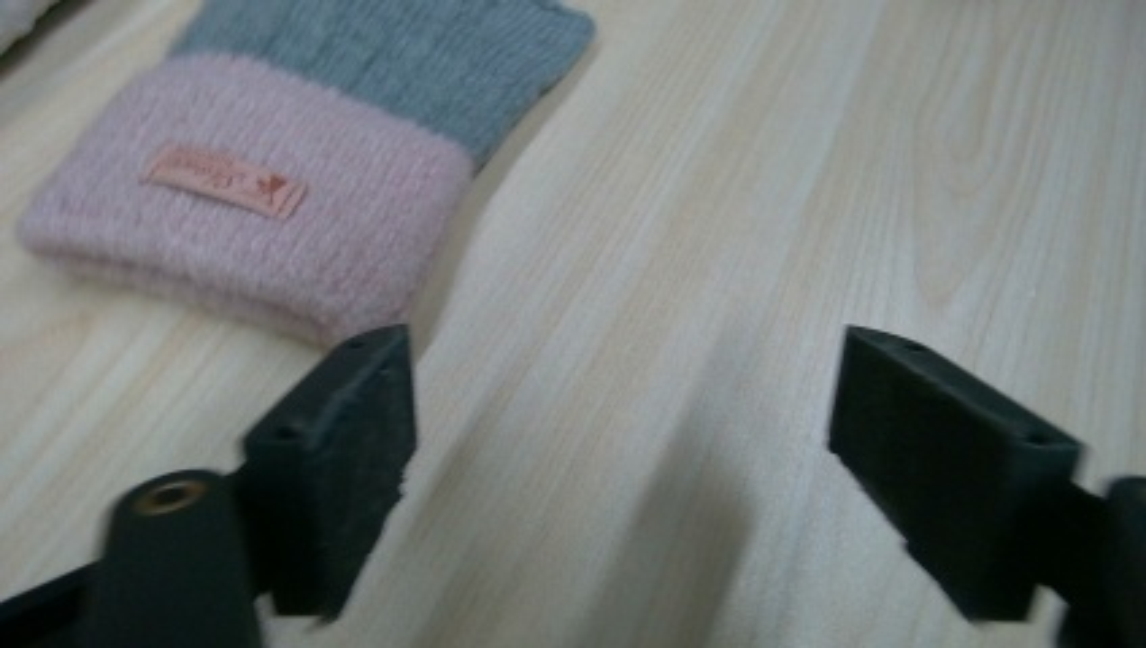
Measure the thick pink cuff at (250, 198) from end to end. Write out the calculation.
Physical size ~ 8.2 cm
Edges: (85, 135), (428, 266)
Size in pixels = sqrt((428 - 85)**2 + (266 - 135)**2) = 367 px
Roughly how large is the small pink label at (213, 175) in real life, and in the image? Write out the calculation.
Physical size ~ 3.2 cm
Edges: (155, 158), (298, 200)
Size in pixels = sqrt((298 - 155)**2 + (200 - 158)**2) = 149 px
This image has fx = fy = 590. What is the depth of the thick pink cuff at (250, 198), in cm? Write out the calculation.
Depth = focal length * physical size / size in pixels = 590 * 8.2 / 367 = 13.2 cm
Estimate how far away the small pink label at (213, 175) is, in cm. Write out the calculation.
Depth = focal length * physical size / size in pixels = 590 * 3.2 / 149 = 12.7 cm
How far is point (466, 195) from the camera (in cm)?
14.9
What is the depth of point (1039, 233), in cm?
15.4
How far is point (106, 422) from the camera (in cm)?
12.2
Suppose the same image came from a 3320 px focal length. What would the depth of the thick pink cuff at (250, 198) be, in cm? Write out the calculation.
Depth = focal length * physical size / size in pixels = 3320 * 8.2 / 367 = 74.2 cm
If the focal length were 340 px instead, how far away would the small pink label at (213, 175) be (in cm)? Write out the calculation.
Depth = focal length * physical size / size in pixels = 340 * 3.2 / 149 = 7.3 cm
